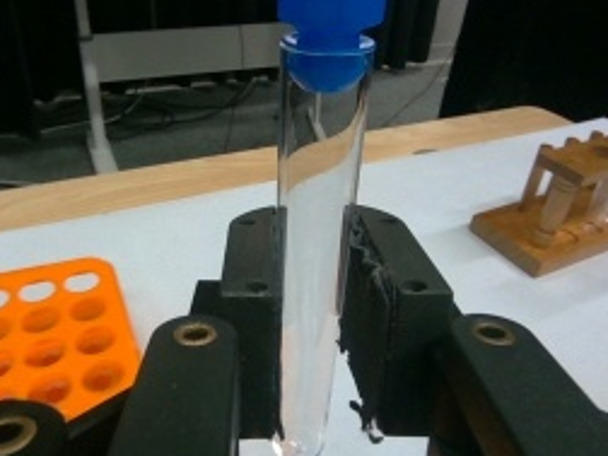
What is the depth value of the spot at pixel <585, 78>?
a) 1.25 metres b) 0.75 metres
a) 1.25 metres
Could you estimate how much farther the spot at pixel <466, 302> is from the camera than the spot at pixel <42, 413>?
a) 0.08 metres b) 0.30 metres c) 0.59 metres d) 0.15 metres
b) 0.30 metres
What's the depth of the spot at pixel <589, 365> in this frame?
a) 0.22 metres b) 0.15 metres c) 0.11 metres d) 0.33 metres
d) 0.33 metres
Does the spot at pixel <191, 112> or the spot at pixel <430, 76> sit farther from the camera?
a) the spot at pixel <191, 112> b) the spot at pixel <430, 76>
b) the spot at pixel <430, 76>
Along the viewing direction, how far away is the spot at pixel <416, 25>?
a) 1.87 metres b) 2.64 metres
b) 2.64 metres
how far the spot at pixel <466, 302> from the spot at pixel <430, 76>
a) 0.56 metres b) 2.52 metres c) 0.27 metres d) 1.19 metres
b) 2.52 metres
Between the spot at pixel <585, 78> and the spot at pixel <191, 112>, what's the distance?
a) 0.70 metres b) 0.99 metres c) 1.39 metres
c) 1.39 metres
